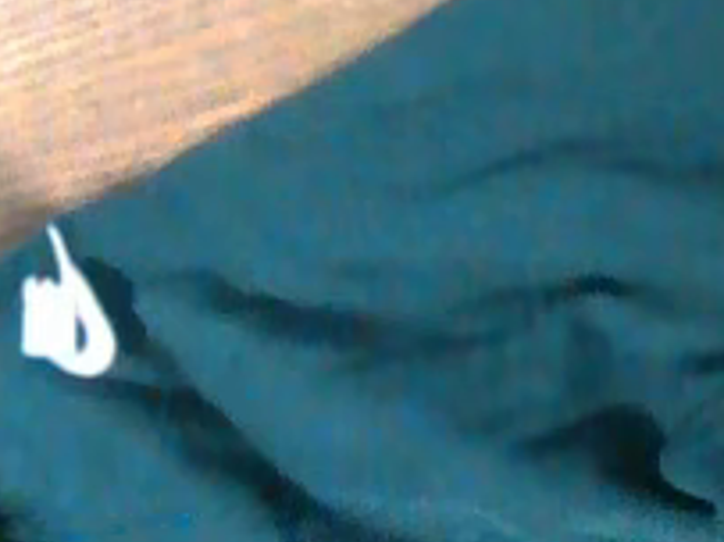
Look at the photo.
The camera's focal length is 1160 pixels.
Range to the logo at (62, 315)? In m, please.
0.371 m
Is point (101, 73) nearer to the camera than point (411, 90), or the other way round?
Point (411, 90)
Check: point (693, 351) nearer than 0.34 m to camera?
Yes
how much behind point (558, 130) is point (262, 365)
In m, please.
0.045 m
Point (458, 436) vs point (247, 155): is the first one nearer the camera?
Yes
